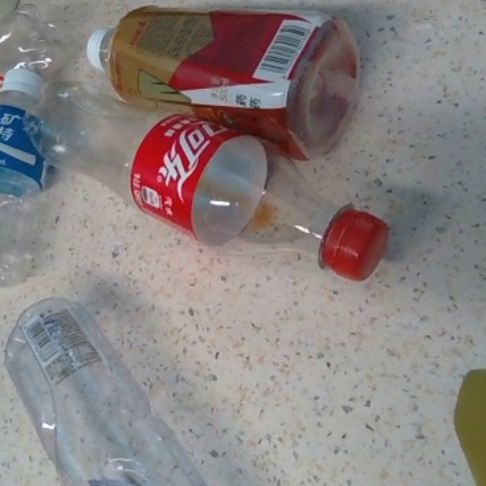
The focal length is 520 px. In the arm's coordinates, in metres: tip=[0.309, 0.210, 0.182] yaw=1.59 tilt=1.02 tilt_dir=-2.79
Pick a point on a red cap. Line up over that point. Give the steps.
Red cap: at (354, 245)
Going straight down, the gripper lands at: (379, 439)
Gap right in the picture: about 0.010 m (as if seen from straight overhead; perspective puts the point's pixel left of the landing spot)
Gap up in the picture: about 0.073 m
Picture right, in the arm's axes = (cos(yaw), sin(yaw)) = (cos(1.59), sin(1.59)) = (-0.019, 1.000)
Picture up, in the arm's axes = (-sin(yaw), cos(yaw)) = (-1.000, -0.019)
Move = gap right * picture right + gap up * picture up = 0.010 * (-0.019, 1.000) + 0.073 * (-1.000, -0.019) = (-0.073, 0.009) m
Goal = tip + move = (0.309, 0.210) + (-0.073, 0.009) = (0.236, 0.219) m
Distance to move = sqrt((-0.073)^2 + 0.009^2) = 0.074 m
Lined up before moving (within 0.02 m)? 0.074 >= 0.02, so no
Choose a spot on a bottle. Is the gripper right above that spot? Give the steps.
Bottle: at (122, 464)
Going straight down, the gripper lands at: (379, 439)
Gap right in the picture: about -0.112 m
Gap up in the picture: about -0.009 m
Picture right, in the arm's axes = (cos(yaw), sin(yaw)) = (cos(1.59), sin(1.59)) = (-0.019, 1.000)
Picture up, in the arm's axes = (-sin(yaw), cos(yaw)) = (-1.000, -0.019)
Move = gap right * picture right + gap up * picture up = -0.112 * (-0.019, 1.000) + (-0.009) * (-1.000, -0.019) = (0.011, -0.112) m
Goal = tip + move = (0.309, 0.210) + (0.011, -0.112) = (0.320, 0.098) m
Distance to move = sqrt(0.011^2 + (-0.112)^2) = 0.113 m
Lined up (within 0.02 m)? 0.113 >= 0.02, so no
